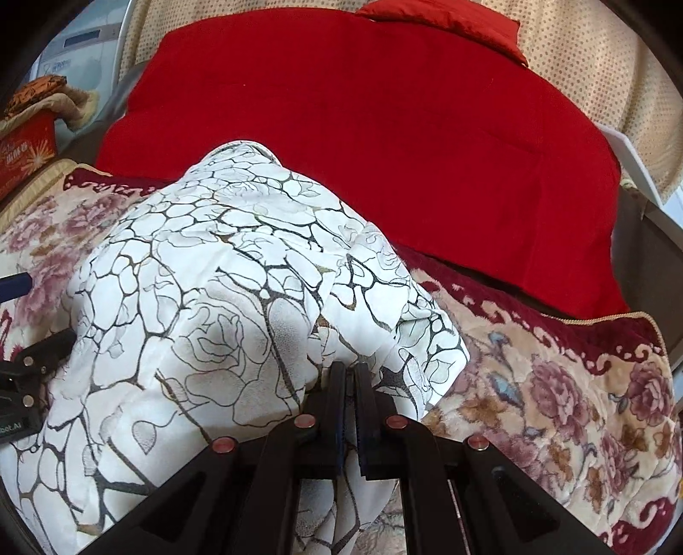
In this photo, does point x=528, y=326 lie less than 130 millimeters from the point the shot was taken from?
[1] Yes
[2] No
2
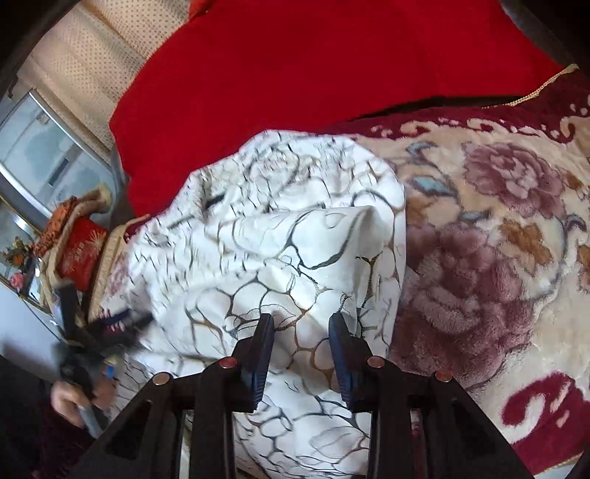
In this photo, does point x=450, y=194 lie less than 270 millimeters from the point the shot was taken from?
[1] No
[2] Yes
2
